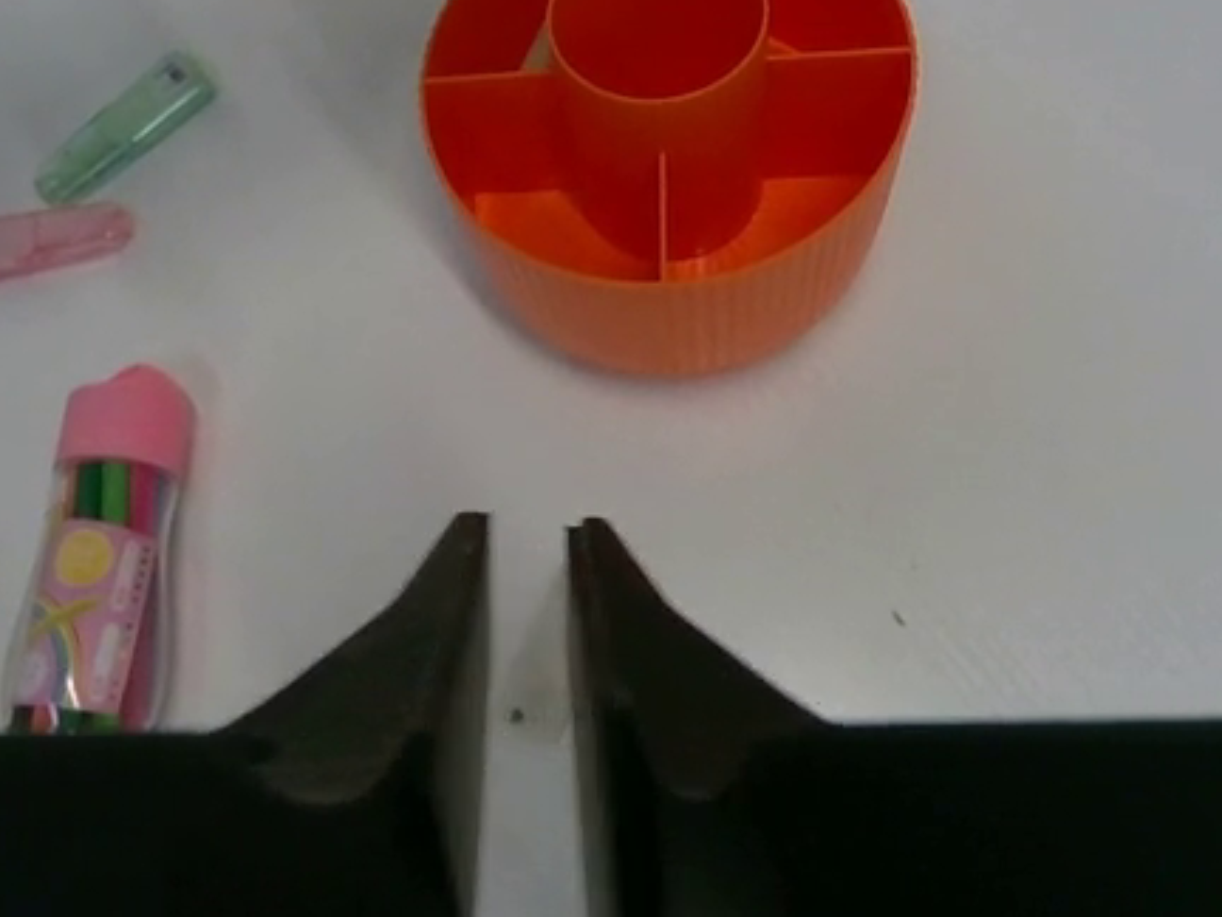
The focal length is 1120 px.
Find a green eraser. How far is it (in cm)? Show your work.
Location: (131, 128)
Edges: (41, 193), (202, 68)
Size in the image = √((202 - 41)² + (193 - 68)²) = 204 px
Real size ≈ 8.4 cm
Depth = focal length · real size / size in the image = 1120 · 8.4 / 204 = 46.1 cm
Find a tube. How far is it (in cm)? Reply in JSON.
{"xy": [111, 544], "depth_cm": 36.3}
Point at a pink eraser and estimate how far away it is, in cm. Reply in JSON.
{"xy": [32, 241], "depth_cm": 44.6}
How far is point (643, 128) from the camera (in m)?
0.309
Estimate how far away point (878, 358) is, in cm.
38.6
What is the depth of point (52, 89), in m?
0.486
